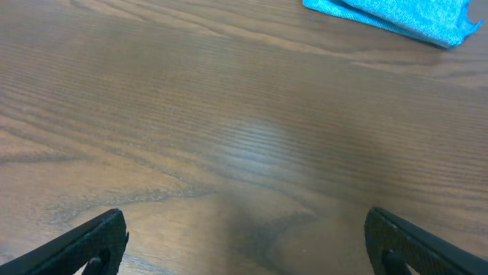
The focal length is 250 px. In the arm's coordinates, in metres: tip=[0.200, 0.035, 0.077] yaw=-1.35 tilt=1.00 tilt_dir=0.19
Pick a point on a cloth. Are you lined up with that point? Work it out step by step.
Cloth: at (432, 21)
Where the gripper would land if it went straight down: (234, 257)
Gap right in the image: about 0.232 m
Gap up in the image: about 0.255 m
Image right, in the arm's axes = (cos(yaw), sin(yaw)) = (cos(-1.35), sin(-1.35)) = (0.219, -0.976)
Image up, in the arm's axes = (-sin(yaw), cos(yaw)) = (0.976, 0.219)
Move = gap right * image right + gap up * image up = 0.232 * (0.219, -0.976) + 0.255 * (0.976, 0.219) = (0.300, -0.171) m
Goal = tip + move = (0.200, 0.035) + (0.300, -0.171) = (0.500, -0.136) m
Length of the move = sqrt(0.300^2 + (-0.171)^2) = 0.345 m
Lined up (within 0.02 m)? 0.345 >= 0.02, so no
